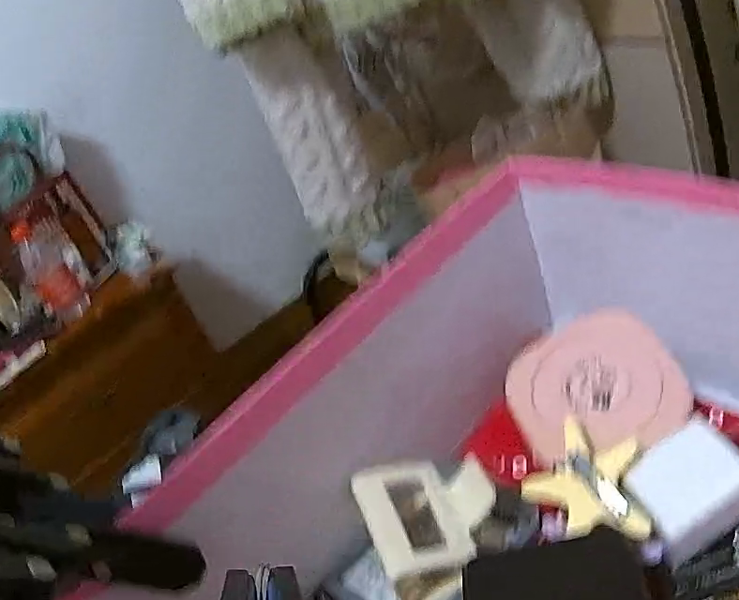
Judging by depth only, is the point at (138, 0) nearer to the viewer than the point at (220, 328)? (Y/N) Y
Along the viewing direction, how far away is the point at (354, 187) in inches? approximately 39.4 in
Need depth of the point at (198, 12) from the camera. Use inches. approximately 31.7 in
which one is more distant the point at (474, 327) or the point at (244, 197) the point at (244, 197)
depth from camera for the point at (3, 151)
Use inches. approximately 44.2 in
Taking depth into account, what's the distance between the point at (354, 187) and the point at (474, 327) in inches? approximately 28.1 in
